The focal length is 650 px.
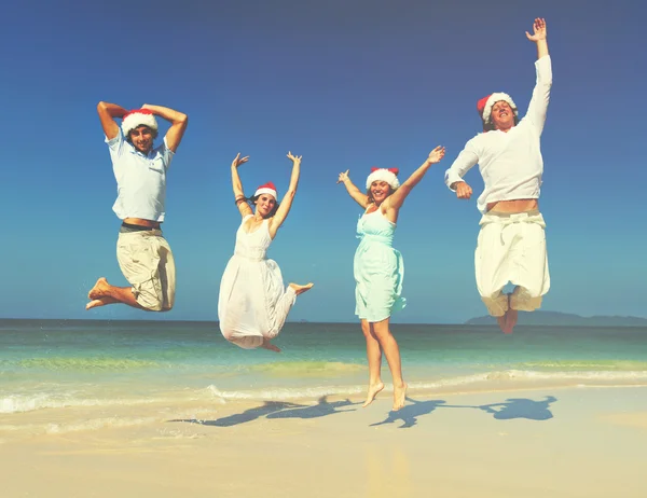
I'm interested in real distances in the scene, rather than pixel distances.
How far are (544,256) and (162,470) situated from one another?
4350mm

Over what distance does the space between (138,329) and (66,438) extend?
44.2 m

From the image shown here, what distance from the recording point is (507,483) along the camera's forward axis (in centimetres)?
561

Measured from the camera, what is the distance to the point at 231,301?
24.6 feet

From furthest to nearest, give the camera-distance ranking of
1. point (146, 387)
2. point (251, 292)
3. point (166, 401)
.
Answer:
point (146, 387), point (166, 401), point (251, 292)

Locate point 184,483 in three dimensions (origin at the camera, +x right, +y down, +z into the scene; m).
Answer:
(-1.22, 2.07, 5.71)

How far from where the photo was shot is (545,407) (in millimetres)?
9930

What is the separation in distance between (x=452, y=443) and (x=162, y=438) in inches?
134

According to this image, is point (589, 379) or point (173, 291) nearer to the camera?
point (173, 291)

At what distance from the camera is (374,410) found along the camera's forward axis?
975 centimetres

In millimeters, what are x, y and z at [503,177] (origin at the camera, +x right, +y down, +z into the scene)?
(1867, -746, 6742)

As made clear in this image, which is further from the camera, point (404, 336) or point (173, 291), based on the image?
point (404, 336)

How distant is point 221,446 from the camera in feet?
23.6

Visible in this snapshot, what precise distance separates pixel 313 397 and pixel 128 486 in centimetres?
646

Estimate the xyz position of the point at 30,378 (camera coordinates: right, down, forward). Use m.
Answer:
(-6.79, 3.01, 15.04)

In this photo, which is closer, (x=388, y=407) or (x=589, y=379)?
(x=388, y=407)

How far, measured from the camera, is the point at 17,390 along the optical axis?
42.8 feet

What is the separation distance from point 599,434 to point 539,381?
6.69m

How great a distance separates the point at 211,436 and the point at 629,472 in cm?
457

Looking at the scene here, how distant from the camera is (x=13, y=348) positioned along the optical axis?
2570 centimetres

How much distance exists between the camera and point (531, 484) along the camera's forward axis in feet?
18.4

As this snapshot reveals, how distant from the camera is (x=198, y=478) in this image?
588 centimetres

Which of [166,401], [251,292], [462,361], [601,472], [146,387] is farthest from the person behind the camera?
[462,361]
